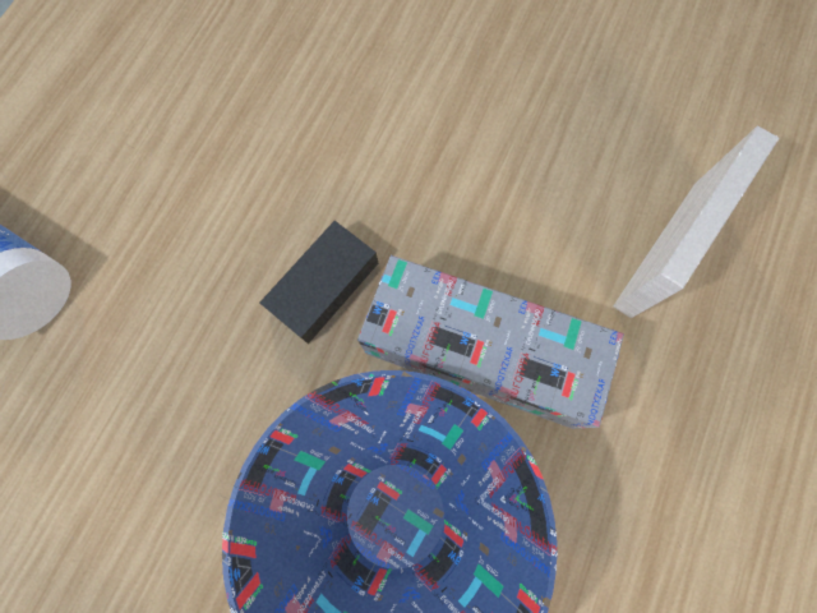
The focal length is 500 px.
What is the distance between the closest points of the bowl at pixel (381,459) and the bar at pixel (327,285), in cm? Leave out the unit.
5.9
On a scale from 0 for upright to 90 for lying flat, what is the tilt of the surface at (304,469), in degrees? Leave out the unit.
35
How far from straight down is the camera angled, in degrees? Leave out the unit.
15
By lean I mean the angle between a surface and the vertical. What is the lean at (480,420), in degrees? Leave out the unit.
28
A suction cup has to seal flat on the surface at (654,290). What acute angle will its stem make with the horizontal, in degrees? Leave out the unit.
0
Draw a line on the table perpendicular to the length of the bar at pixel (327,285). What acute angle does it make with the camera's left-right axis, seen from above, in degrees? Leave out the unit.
44
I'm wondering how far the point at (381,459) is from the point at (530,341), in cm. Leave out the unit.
11.1
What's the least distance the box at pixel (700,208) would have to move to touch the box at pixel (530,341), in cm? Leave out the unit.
3.0
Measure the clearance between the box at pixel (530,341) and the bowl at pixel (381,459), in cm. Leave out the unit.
1.6
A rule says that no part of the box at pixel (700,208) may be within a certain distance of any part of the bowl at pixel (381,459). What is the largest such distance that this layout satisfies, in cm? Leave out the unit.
11.1
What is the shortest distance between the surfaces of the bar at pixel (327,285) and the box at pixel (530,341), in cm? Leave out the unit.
1.6
